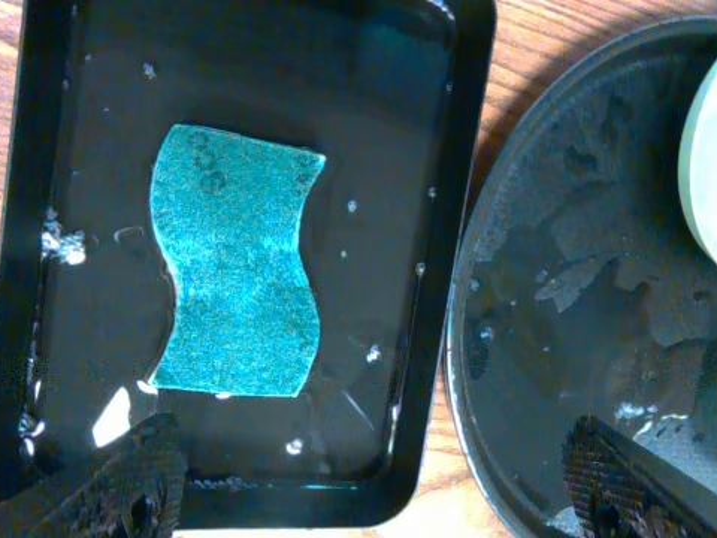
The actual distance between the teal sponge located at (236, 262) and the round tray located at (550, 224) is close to 176 mm.
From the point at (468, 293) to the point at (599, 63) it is 145 mm.
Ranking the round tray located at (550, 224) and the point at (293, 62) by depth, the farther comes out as the round tray located at (550, 224).
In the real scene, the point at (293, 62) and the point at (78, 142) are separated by 105 mm, point to point.
